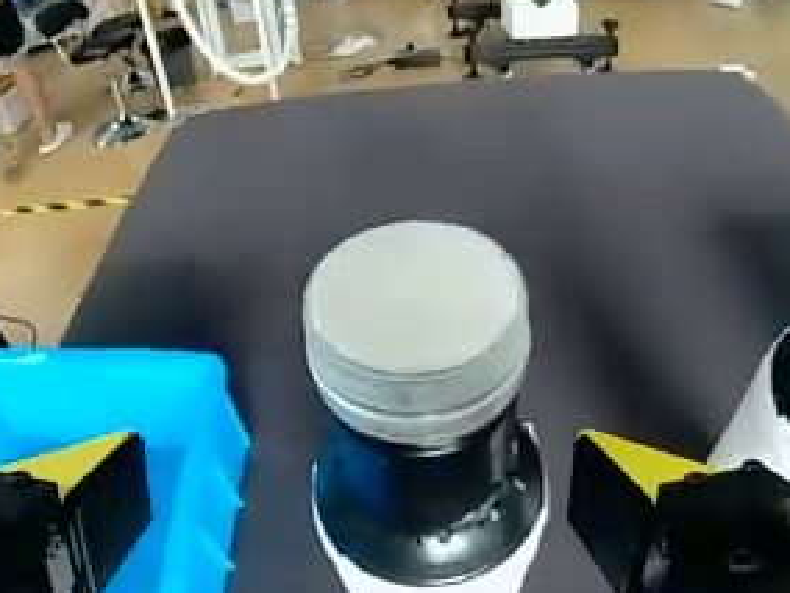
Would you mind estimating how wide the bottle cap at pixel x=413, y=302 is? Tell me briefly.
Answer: The bottle cap at pixel x=413, y=302 is approximately 3.6cm in width.
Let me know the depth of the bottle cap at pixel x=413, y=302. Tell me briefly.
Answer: The depth of the bottle cap at pixel x=413, y=302 is 9.9cm.
